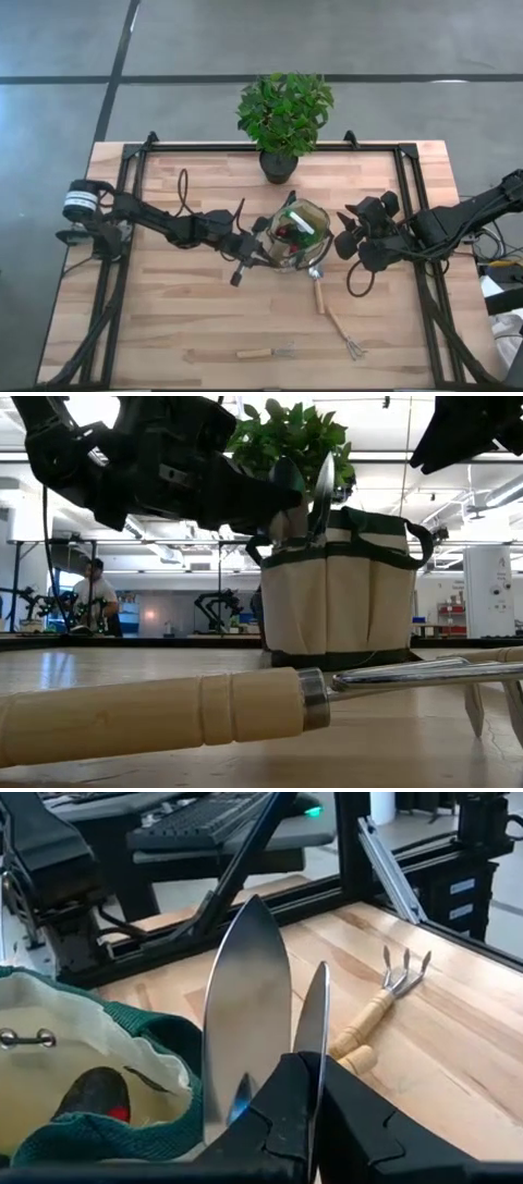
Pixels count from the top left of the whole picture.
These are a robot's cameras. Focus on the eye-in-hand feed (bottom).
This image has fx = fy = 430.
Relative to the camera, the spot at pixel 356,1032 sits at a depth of 320 mm.
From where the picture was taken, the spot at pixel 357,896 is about 573 mm away.
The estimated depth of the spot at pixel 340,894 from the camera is 569 mm.
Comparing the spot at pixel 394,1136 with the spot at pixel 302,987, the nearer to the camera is the spot at pixel 394,1136.
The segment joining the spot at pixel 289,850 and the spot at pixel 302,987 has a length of 372 mm.
